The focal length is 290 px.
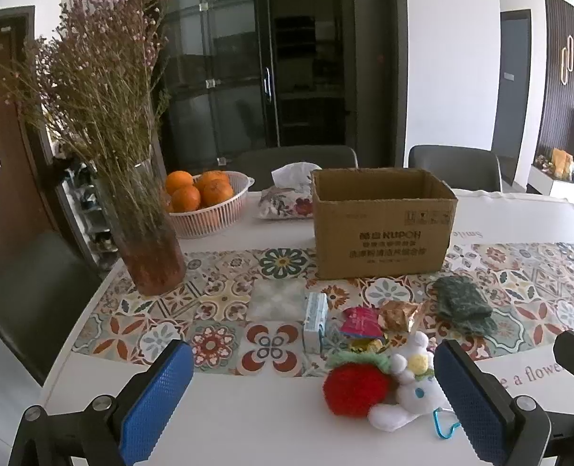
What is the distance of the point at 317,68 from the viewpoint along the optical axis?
160.5cm

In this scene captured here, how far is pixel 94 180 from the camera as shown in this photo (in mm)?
394

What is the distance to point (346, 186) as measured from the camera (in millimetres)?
558

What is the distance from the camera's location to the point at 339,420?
28.7 cm

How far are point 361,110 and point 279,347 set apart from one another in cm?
165.9

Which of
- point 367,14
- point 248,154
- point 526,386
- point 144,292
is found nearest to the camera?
point 526,386

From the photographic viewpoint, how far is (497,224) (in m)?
0.611

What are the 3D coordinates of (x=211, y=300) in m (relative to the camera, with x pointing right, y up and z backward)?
(-0.134, -0.117, -0.491)

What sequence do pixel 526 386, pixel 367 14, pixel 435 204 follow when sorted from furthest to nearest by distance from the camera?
pixel 367 14 > pixel 435 204 > pixel 526 386

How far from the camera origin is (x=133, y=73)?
13.79 inches

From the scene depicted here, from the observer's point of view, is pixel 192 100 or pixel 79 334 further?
pixel 192 100

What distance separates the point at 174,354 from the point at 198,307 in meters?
0.410

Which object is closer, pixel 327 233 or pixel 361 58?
pixel 327 233

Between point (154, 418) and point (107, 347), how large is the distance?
1.491 feet

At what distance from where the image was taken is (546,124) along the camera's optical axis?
72.67 inches

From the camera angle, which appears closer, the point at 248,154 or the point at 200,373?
the point at 200,373

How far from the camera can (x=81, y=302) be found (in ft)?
2.218

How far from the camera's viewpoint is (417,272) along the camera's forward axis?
1.590 feet

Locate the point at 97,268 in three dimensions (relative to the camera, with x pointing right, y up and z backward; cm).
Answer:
(-143.7, -22.8, -184.7)

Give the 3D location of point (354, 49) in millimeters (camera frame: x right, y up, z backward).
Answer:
(374, 1127, -1486)

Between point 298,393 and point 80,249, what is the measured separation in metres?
2.049

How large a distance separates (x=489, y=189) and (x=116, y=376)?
113.6cm

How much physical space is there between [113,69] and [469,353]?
66.1 centimetres
